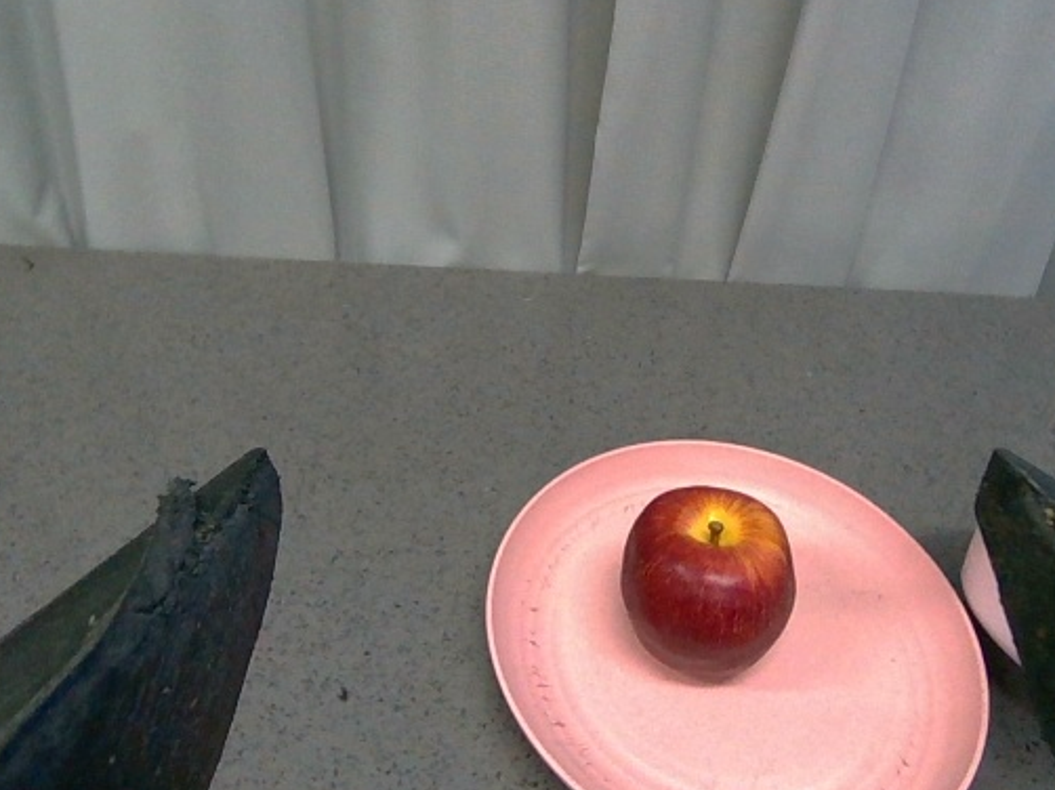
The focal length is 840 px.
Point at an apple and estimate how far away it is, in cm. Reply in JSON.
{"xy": [705, 574], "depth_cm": 34.9}
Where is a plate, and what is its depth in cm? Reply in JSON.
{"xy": [860, 719], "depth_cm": 37.2}
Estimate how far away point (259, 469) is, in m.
0.093
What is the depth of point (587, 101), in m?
0.632
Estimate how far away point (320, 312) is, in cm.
63.2
